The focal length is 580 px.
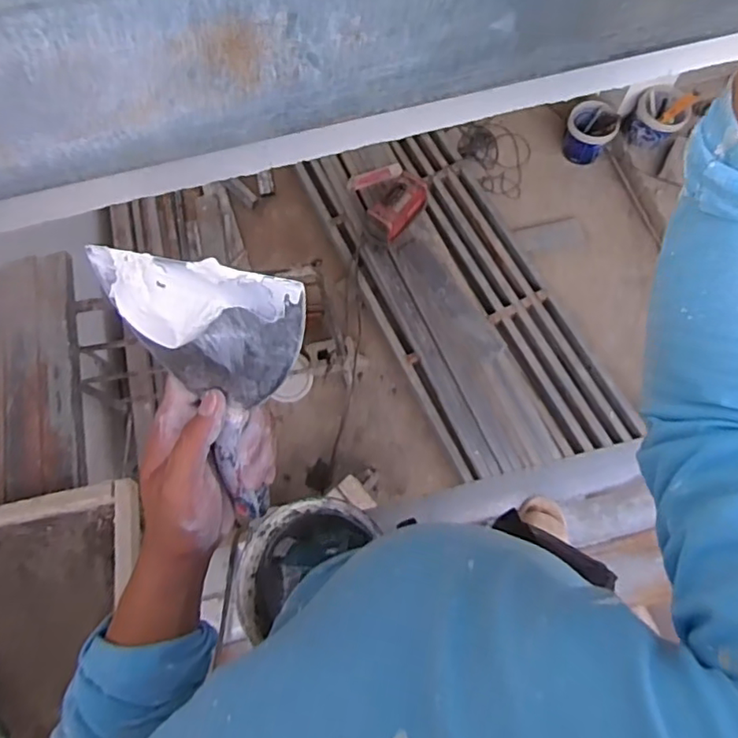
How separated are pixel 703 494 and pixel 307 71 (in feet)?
0.933

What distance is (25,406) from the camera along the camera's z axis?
1.698 m

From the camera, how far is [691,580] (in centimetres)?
28.2

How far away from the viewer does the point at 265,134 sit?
31.9 cm

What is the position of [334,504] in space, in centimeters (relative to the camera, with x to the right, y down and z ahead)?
(-7.4, 27.9, 129.1)

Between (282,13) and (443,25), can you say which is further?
(443,25)

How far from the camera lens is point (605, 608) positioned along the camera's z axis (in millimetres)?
303

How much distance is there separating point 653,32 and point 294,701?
39.4cm

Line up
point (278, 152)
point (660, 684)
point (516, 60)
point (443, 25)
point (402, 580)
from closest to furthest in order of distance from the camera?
point (660, 684)
point (443, 25)
point (516, 60)
point (402, 580)
point (278, 152)

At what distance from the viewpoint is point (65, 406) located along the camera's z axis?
171.7 cm

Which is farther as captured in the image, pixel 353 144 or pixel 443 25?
pixel 353 144

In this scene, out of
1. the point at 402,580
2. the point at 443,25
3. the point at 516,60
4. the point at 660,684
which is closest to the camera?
the point at 660,684

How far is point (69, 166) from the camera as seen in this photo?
306 mm

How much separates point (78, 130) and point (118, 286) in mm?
87

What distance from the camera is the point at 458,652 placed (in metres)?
0.290

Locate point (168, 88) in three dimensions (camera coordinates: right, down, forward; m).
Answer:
(-0.099, -0.139, 0.272)

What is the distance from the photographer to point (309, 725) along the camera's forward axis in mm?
267

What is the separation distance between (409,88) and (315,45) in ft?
0.218

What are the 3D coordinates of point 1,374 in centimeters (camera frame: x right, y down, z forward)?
(-108.6, 0.6, 174.3)

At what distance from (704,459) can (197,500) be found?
0.923 ft

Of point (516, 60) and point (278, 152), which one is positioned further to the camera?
point (278, 152)

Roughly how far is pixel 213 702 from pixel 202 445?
131 mm

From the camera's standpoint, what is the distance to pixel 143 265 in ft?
1.065
